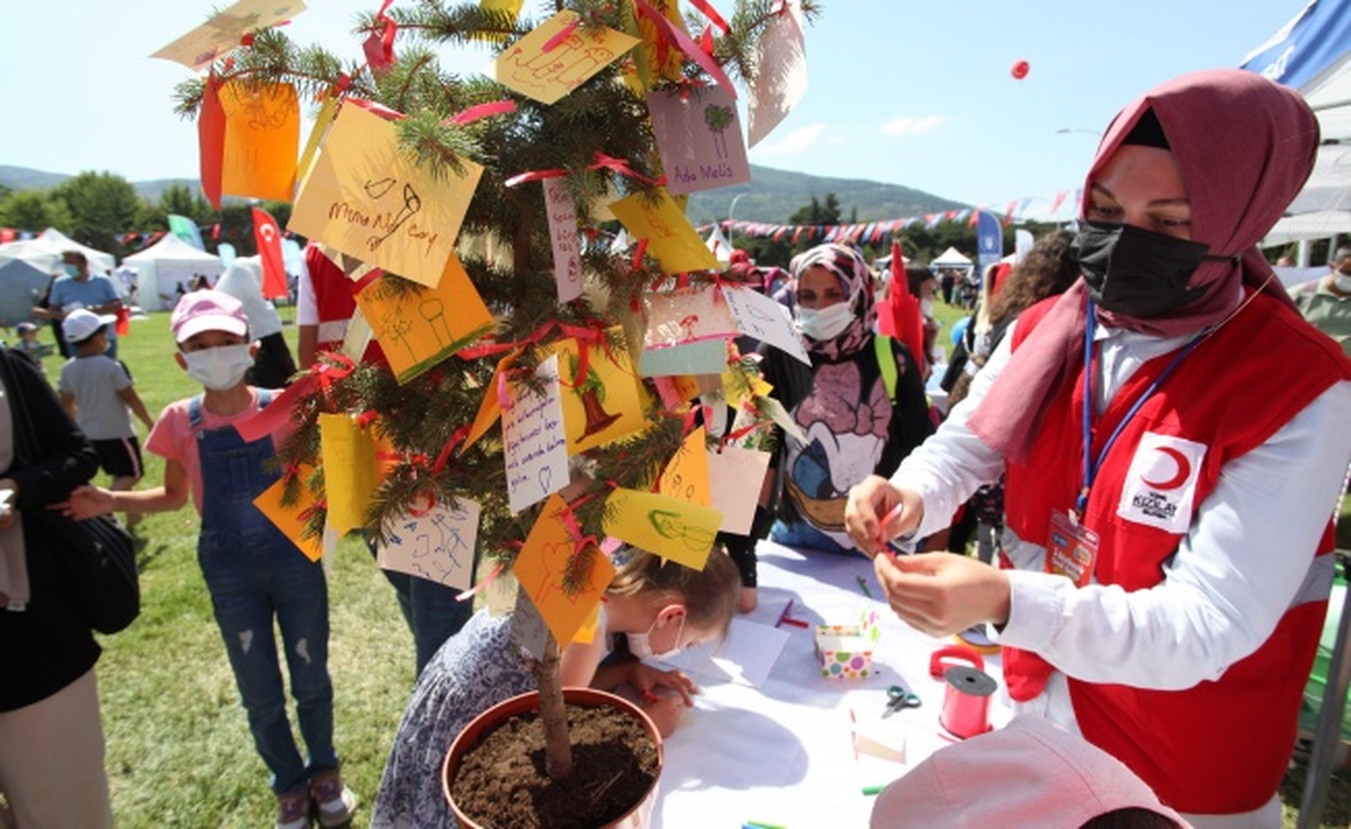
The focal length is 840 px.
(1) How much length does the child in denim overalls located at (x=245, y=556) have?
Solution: 110.2 centimeters
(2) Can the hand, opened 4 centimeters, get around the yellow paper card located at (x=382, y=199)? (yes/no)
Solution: No
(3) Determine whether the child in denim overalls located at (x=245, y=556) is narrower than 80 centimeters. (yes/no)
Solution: Yes
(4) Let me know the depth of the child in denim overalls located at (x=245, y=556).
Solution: 166.4 centimeters
